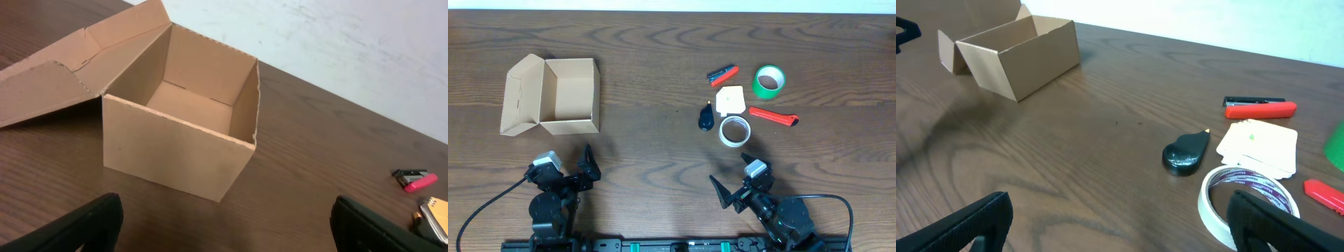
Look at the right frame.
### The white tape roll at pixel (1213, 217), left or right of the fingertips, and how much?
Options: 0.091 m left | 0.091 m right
0.091 m right

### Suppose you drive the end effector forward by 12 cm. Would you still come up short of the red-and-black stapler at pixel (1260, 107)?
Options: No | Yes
Yes

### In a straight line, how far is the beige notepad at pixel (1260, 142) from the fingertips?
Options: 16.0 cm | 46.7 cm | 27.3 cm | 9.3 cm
27.3 cm

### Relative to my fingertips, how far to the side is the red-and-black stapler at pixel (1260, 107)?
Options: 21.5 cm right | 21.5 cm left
21.5 cm right

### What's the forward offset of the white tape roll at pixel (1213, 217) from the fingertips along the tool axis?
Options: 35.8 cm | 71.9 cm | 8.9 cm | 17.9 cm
8.9 cm

